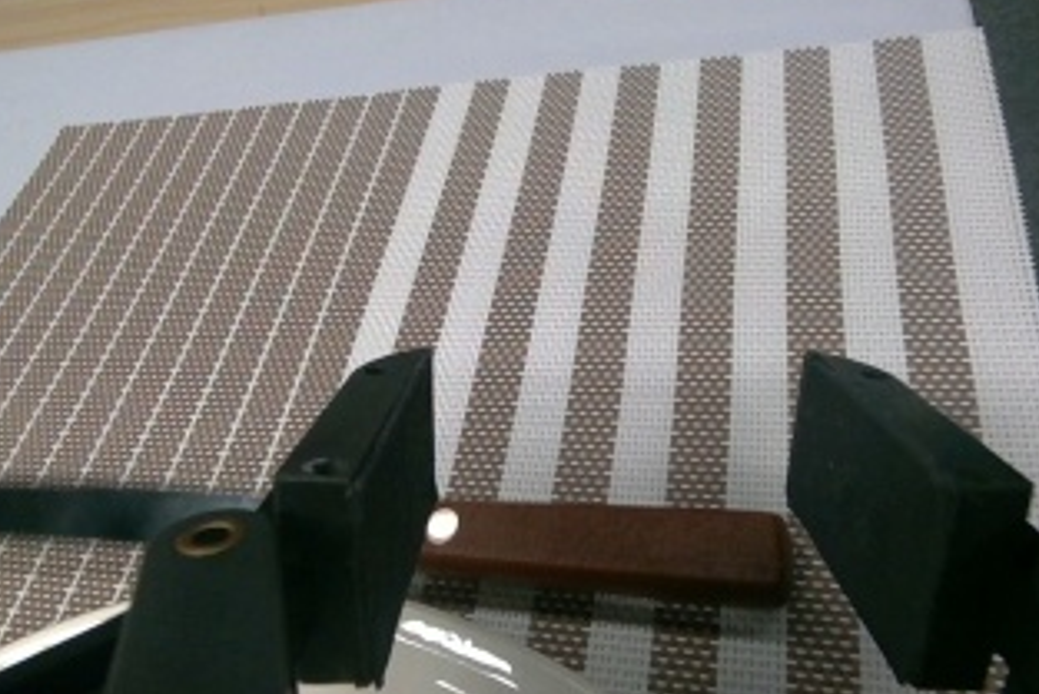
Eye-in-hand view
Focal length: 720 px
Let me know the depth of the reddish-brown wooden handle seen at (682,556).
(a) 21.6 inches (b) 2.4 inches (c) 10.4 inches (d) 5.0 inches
(d) 5.0 inches

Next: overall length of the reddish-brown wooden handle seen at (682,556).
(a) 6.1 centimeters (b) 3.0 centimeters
(a) 6.1 centimeters

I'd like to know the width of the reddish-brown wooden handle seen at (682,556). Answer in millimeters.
15 millimeters

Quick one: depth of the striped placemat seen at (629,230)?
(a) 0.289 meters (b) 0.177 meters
(b) 0.177 meters

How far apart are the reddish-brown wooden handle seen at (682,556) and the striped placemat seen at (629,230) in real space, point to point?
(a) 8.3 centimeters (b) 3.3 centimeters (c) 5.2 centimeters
(a) 8.3 centimeters

